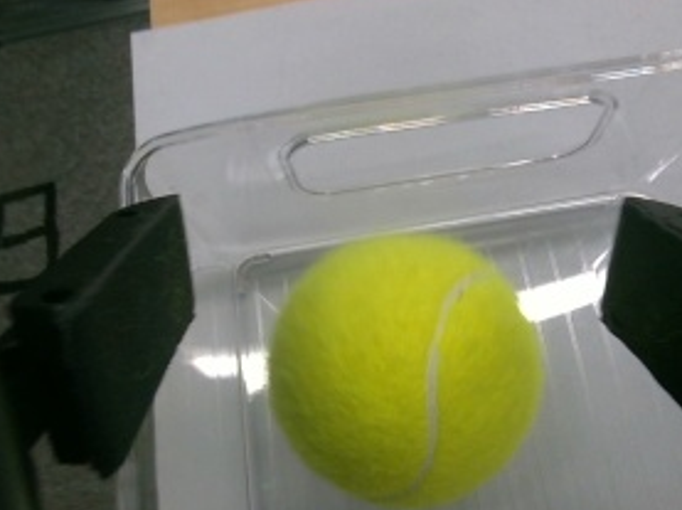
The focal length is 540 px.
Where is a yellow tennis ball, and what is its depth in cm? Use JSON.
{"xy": [405, 370], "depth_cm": 11.2}
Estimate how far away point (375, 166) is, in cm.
20.4
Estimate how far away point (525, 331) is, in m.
0.129
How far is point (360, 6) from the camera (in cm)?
23.0
